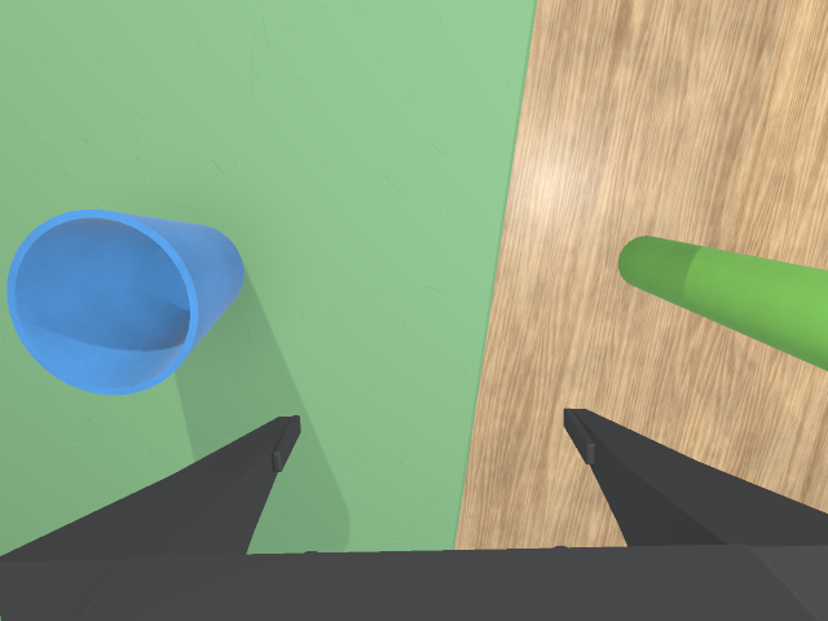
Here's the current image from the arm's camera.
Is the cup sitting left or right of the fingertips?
Left
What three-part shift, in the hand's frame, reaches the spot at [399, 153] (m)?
Left 0.015 m; up 0.087 m; forward 0.131 m
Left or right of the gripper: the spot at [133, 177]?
Left
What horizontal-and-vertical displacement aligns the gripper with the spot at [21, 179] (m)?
Left 0.209 m; up 0.074 m
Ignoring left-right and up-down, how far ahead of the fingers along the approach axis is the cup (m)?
0.094 m
